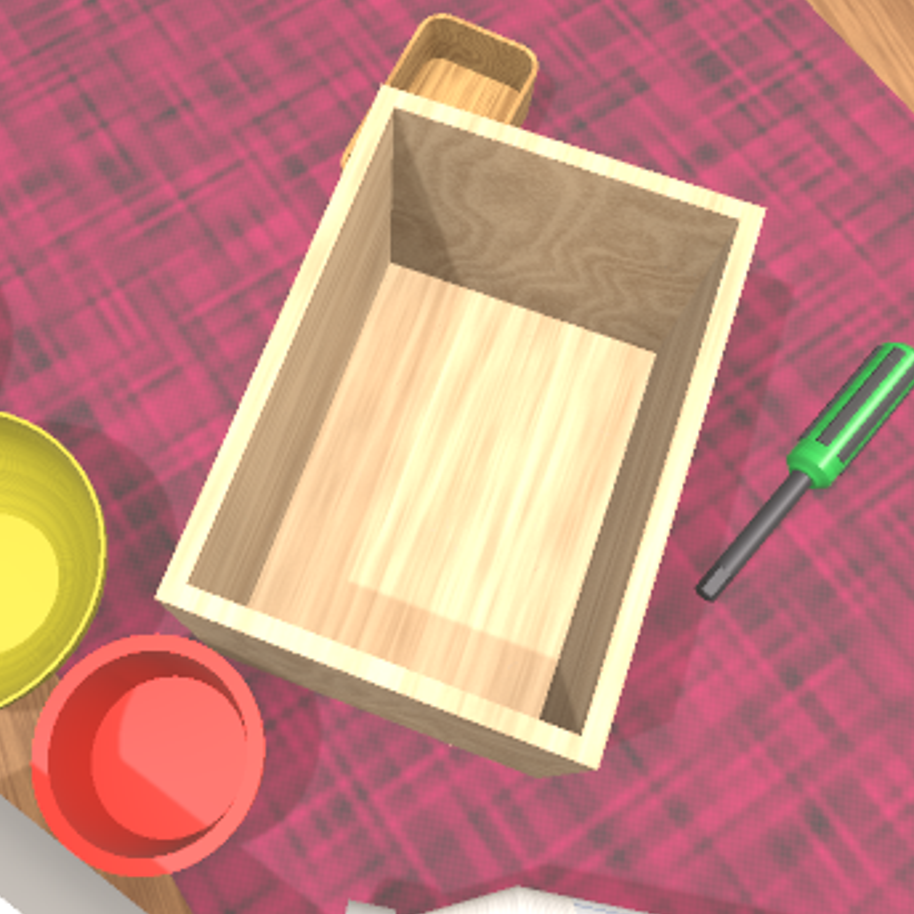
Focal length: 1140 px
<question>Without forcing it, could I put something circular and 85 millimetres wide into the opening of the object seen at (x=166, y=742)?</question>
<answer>nope</answer>
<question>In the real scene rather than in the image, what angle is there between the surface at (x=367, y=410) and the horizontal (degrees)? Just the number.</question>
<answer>0</answer>
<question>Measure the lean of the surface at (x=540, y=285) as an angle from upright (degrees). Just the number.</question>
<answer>0</answer>
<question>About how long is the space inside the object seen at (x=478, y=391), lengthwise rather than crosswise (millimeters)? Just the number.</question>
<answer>137</answer>
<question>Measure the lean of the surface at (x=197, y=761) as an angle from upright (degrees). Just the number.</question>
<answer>90</answer>
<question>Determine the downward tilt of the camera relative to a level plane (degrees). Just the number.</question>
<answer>73</answer>
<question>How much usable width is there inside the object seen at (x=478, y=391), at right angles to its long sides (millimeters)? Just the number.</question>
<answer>96</answer>
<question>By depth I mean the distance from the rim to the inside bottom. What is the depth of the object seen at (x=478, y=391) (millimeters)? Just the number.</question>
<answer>94</answer>
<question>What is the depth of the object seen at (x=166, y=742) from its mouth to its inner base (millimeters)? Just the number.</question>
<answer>35</answer>
